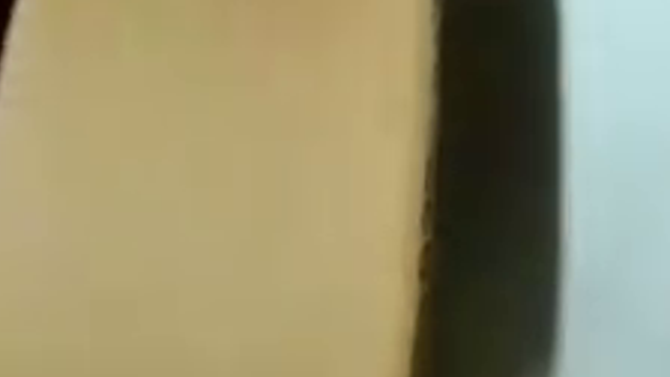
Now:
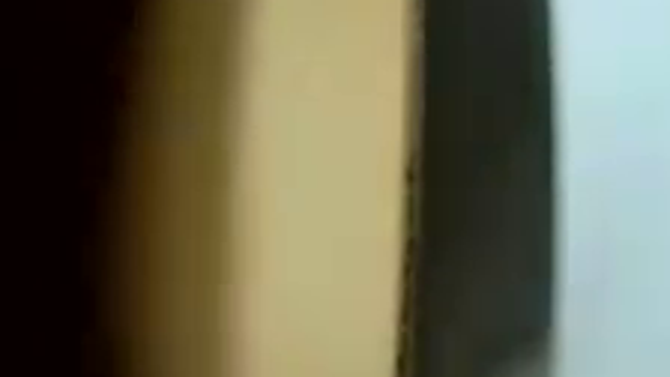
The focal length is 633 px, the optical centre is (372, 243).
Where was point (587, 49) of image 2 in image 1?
[595, 60]
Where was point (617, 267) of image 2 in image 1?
[621, 275]
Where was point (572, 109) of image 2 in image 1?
[579, 119]
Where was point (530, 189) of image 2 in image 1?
[537, 197]
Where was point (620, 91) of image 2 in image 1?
[627, 102]
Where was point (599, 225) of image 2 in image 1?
[604, 234]
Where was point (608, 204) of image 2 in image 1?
[613, 213]
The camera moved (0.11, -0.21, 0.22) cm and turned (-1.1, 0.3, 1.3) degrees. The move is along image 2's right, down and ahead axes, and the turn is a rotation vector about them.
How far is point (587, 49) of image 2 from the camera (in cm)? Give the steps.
Same point in image 1: (595, 60)
Lens distortion: too large to triangulate
Estimated depth ~ 15.2 cm
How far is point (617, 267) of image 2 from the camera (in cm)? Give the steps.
Same point in image 1: (621, 275)
Lens distortion: too large to triangulate
Estimated depth ~ 14.7 cm
